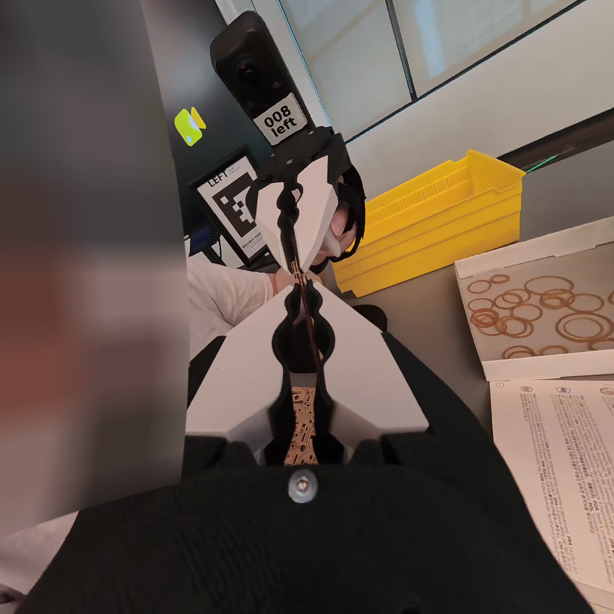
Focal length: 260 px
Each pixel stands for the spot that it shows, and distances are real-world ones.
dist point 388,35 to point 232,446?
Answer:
Just about 2965 millimeters.
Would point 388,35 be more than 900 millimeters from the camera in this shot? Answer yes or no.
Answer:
Yes.
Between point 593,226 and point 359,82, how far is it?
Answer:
That's roughly 2651 millimeters.
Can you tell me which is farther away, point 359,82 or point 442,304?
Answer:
Point 359,82 is further away.
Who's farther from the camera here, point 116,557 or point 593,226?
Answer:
The farther one is point 593,226.
